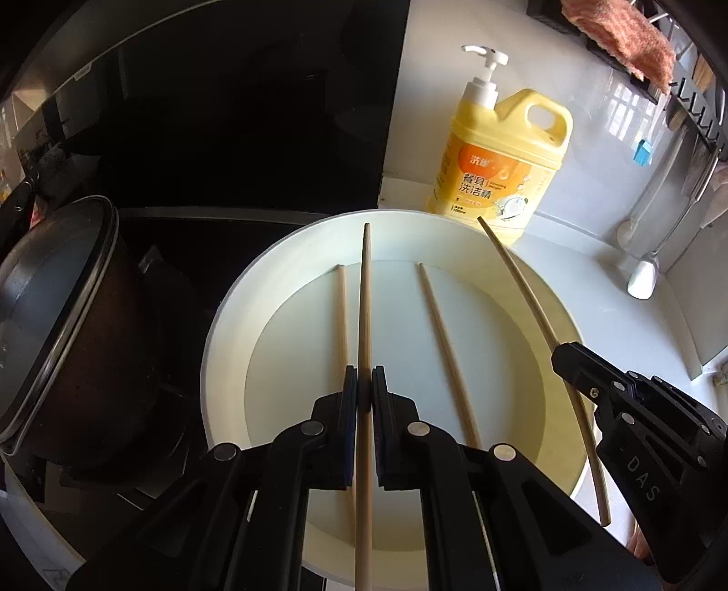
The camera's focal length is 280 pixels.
Input: How far is the spot at pixel 573,444 from me, looking through this camera, in centimeters? Number only.
Output: 14.8
Input: Can you tell how far the spot at pixel 465,356 is from the camera, in centimeters? Number only.
Output: 22.9
Input: What's the camera's distance to the spot at pixel 538,403, in centimeters? Number only.
Output: 20.7
Input: I want to know how far the spot at pixel 521,437 is from the camera. (Unit: centimeters) Number only.
Output: 18.9
Input: the spot at pixel 287,315 further from lens than the spot at pixel 167,414
Output: yes
